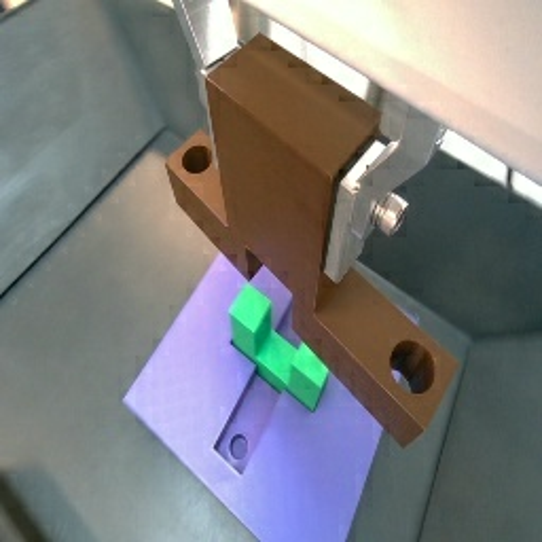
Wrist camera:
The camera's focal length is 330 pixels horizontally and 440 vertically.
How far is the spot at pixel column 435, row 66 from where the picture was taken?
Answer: 6.4 centimeters
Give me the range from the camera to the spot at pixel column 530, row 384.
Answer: 34.0 centimeters
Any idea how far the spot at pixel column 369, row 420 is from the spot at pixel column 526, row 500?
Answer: 13.8 centimeters
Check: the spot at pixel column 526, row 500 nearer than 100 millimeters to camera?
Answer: no
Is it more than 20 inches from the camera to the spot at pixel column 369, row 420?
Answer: no
